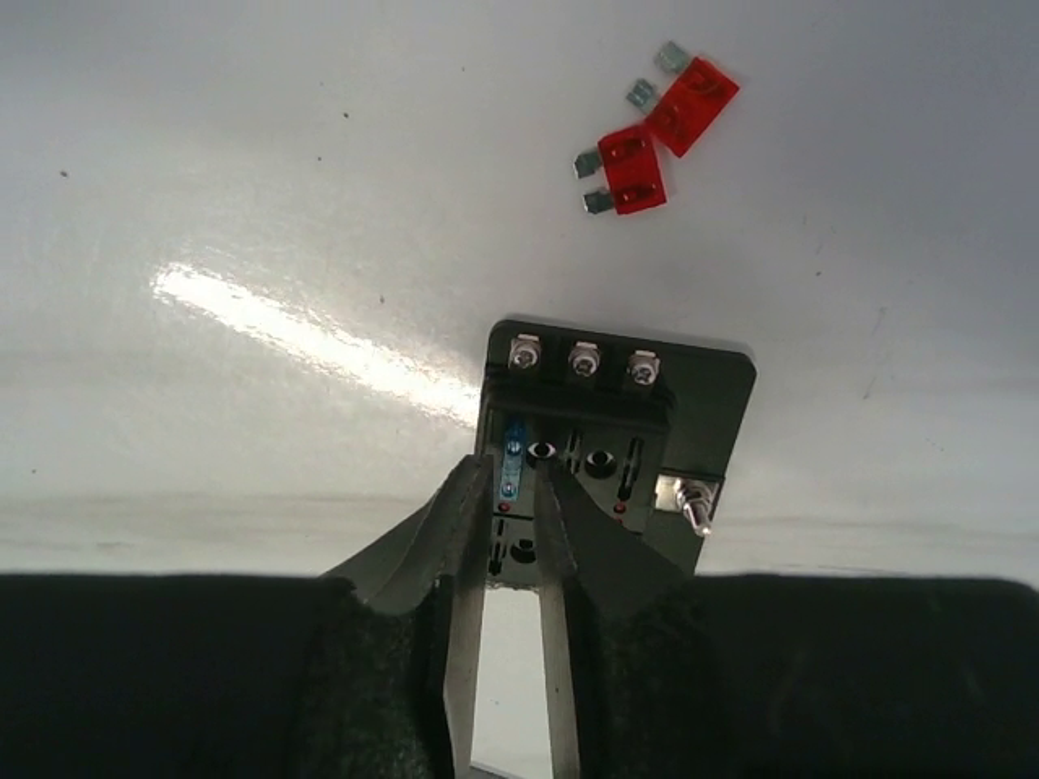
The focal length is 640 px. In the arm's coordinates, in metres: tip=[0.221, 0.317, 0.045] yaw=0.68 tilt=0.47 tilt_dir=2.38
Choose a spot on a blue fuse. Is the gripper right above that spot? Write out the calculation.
Blue fuse: pixel (517, 434)
Where the gripper would land: (504, 446)
Offset right in the image ≈ 0.003 m
Offset up in the image ≈ 0.004 m
Image right, in the arm's axes = (cos(yaw), sin(yaw)) = (cos(0.68), sin(0.68)) = (0.778, 0.629)
Image up, in the arm's axes = (-sin(yaw), cos(yaw)) = (-0.629, 0.778)
Move = offset right × image right + offset up × image up = 0.003 × (0.778, 0.629) + 0.004 × (-0.629, 0.778) = (0.000, 0.005) m
Goal = tip + move = (0.221, 0.317) + (0.000, 0.005) = (0.221, 0.322) m
Length of the move = √(0.000² + 0.005²) = 0.005 m
Lined up (within 0.02 m)? 0.005 < 0.02, so yes
